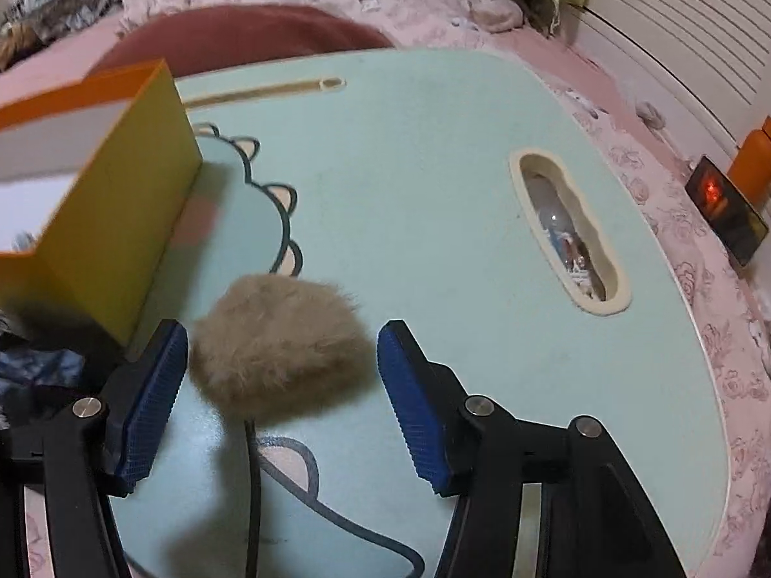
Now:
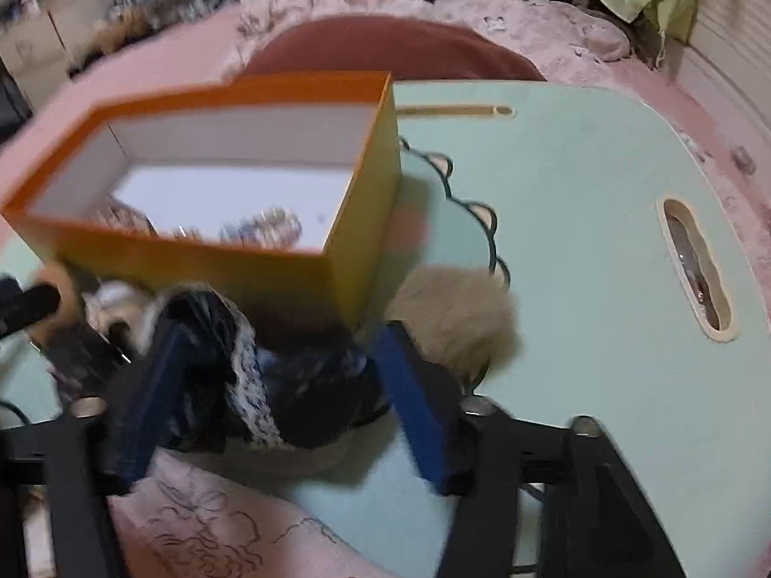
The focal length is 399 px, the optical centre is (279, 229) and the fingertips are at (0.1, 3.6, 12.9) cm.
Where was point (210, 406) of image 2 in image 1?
out of view
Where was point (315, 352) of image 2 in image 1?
[40, 352]
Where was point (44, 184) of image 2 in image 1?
out of view
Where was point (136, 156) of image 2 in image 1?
out of view
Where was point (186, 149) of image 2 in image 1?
[21, 164]
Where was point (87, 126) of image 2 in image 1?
out of view
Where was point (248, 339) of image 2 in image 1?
out of view
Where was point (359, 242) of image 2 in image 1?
[115, 237]
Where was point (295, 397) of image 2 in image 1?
[19, 397]
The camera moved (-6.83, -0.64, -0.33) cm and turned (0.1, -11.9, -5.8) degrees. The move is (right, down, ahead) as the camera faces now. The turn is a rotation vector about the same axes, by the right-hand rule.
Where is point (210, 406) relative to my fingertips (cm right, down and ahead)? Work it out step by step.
In image 1: out of view, so can't triangulate
Depth ≈ 11.8 cm
Right of the camera ≈ -2.2 cm
Down from the camera ≈ 5.7 cm
Offset = (right, down, depth) - fingertips = (-2.2, 5.7, 11.8) - (0.1, 3.6, 12.9) = (-2.3, 2.1, -1.1) cm
Between the fingers? maybe
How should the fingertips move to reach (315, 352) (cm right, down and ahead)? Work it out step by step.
In image 1: (40, 352)
Lens distortion: too large to triangulate
Depth ≈ 12.4 cm
Right of the camera ≈ 1.2 cm
Down from the camera ≈ 4.0 cm
Offset = (right, down, depth) - fingertips = (1.2, 4.0, 12.4) - (0.1, 3.6, 12.9) = (1.1, 0.4, -0.5) cm
Between the fingers? yes
